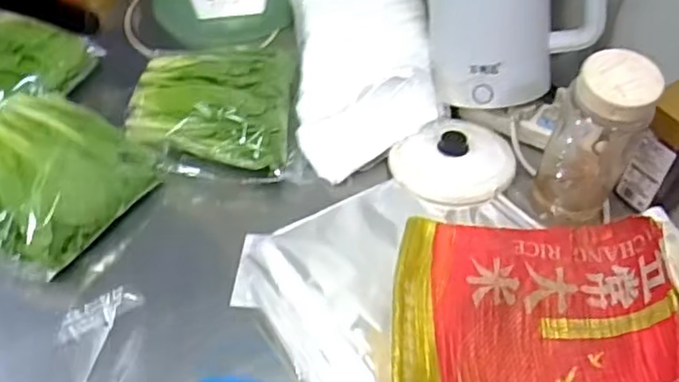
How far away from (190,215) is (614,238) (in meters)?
0.464

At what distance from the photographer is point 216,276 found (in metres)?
0.706

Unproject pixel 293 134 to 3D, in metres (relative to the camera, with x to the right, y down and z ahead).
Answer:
(-0.055, -0.068, 0.791)

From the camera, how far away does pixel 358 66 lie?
2.674 feet

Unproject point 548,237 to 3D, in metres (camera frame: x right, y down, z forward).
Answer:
(0.215, 0.048, 0.678)

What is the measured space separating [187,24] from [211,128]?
32.6 cm

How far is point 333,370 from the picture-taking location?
0.610 meters

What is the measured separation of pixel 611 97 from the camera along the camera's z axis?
0.580m

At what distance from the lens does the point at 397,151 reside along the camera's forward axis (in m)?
0.784

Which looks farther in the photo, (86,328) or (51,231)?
(51,231)

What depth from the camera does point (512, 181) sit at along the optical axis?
2.596 ft

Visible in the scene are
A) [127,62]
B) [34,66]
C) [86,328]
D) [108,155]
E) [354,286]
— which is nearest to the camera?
[86,328]

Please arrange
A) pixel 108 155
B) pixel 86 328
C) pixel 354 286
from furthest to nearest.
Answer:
pixel 108 155
pixel 354 286
pixel 86 328

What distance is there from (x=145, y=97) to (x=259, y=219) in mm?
206

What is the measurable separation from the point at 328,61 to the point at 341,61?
17 mm

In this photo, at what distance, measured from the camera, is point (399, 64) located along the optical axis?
80.2 centimetres

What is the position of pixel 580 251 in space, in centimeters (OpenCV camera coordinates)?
(24.6, 6.1, 67.0)

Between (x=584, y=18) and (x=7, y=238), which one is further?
(x=584, y=18)

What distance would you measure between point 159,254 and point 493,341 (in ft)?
1.216

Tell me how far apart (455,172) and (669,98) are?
0.773 feet

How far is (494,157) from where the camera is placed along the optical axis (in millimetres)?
782

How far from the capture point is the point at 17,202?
657 millimetres

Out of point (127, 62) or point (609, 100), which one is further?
point (127, 62)
